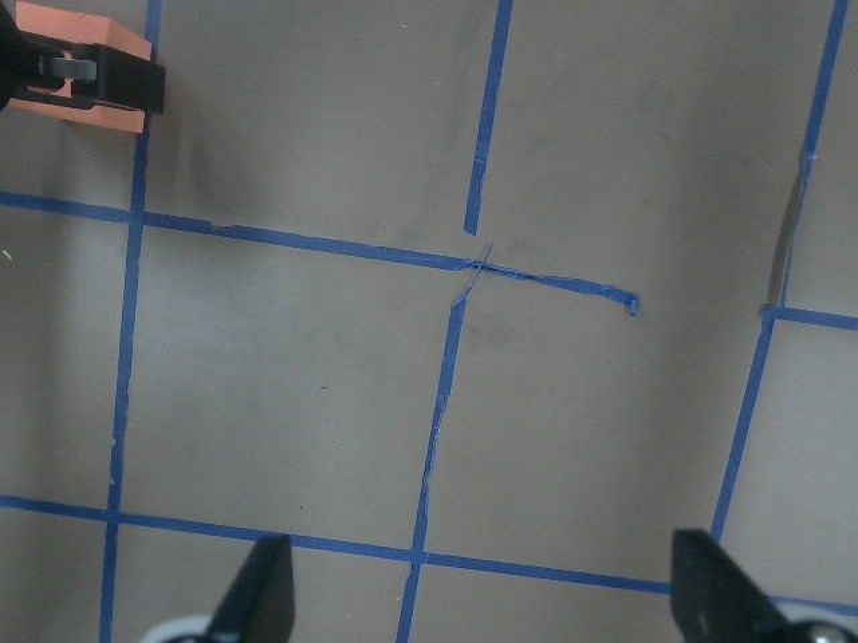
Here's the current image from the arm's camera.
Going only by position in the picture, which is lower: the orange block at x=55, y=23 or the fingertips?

The fingertips.

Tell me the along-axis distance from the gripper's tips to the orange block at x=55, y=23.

Around 9.2 in.

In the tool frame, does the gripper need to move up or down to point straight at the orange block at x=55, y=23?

Up.

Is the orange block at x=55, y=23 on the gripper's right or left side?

Left.

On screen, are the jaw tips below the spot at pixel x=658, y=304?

Yes.

